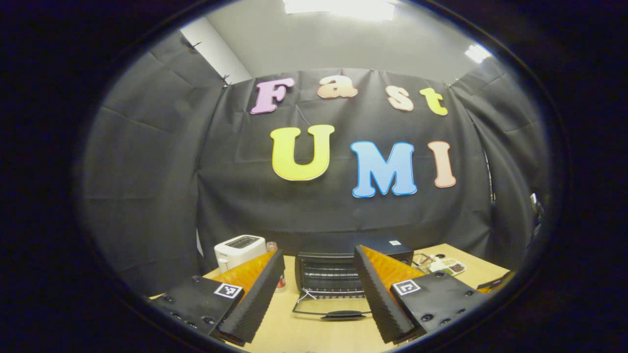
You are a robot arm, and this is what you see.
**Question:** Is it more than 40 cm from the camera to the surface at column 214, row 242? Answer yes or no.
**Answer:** Yes.

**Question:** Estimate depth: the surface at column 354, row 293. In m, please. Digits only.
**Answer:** 0.374

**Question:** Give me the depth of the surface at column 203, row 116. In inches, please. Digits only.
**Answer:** 32.4

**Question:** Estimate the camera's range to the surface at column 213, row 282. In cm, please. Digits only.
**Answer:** 6.1

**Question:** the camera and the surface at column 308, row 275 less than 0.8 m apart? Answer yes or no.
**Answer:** Yes.

